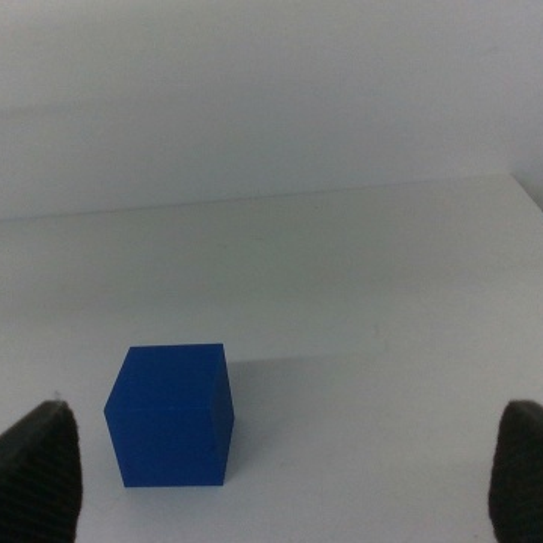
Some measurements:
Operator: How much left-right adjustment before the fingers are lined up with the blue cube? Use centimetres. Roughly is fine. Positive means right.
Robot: -4
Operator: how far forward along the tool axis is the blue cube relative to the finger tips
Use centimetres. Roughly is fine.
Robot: 17
